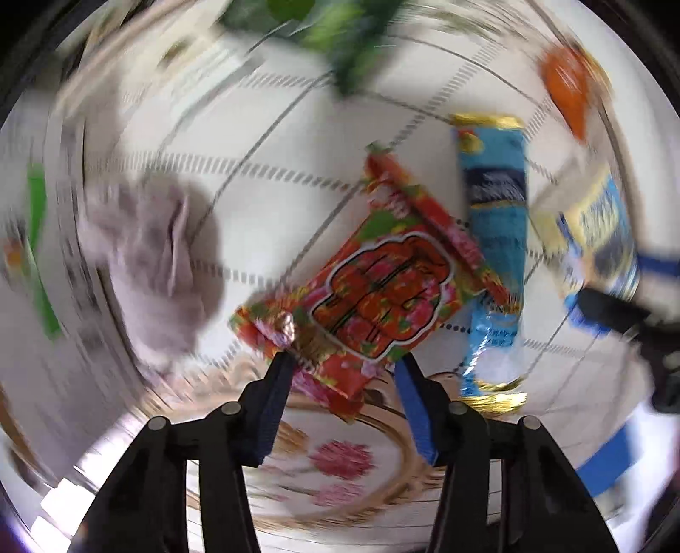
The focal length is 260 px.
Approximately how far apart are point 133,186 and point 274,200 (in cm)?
9.6

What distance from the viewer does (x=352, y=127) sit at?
111 mm

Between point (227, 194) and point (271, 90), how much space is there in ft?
0.21

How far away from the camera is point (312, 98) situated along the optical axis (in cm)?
10.9

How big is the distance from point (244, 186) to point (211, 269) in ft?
0.15

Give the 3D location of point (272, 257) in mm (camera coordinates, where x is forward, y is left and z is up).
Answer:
(124, 36, 16)

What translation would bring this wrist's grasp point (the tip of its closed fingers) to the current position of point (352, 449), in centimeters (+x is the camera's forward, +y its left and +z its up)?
(1.6, -0.5, -6.8)

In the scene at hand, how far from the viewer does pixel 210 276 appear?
0.12 meters

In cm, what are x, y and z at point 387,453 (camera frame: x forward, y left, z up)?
(14.8, -2.8, -10.8)

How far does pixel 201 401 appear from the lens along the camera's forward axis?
13.7cm

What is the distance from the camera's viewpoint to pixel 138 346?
12.1cm

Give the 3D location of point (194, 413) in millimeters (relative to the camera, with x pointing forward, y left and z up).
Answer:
(138, 100, -82)

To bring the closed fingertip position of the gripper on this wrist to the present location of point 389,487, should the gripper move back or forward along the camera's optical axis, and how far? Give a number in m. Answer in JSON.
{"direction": "forward", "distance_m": 0.026}

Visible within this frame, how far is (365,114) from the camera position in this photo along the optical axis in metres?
0.11

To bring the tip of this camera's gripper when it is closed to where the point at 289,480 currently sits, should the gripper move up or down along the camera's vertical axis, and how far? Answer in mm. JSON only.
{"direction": "down", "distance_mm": 105}

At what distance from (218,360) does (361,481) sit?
5.20 inches

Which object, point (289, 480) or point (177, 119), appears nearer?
point (177, 119)

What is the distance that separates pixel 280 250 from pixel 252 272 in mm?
19

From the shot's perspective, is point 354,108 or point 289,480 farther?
point 289,480

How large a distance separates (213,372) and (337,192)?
0.12 meters

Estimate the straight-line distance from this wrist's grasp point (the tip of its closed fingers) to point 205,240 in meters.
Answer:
0.10

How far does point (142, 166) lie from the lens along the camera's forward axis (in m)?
0.11

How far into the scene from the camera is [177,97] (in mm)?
100

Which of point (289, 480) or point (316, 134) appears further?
point (289, 480)

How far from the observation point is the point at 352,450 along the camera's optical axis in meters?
0.15
